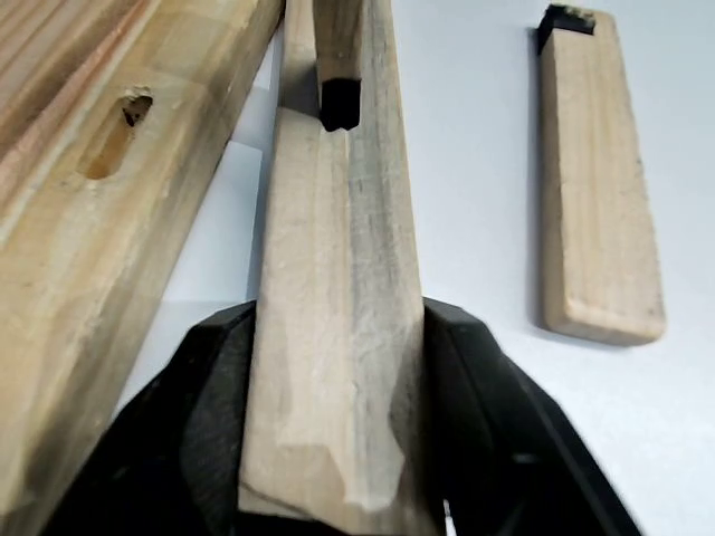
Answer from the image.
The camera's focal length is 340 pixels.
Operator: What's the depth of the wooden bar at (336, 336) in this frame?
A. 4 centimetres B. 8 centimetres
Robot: B. 8 centimetres
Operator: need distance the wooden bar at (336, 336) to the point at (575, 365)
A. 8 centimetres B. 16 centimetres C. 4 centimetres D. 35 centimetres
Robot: A. 8 centimetres
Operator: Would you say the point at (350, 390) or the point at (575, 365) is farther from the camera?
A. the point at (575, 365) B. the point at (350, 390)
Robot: A. the point at (575, 365)
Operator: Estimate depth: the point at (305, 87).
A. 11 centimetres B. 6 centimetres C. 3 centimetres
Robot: A. 11 centimetres
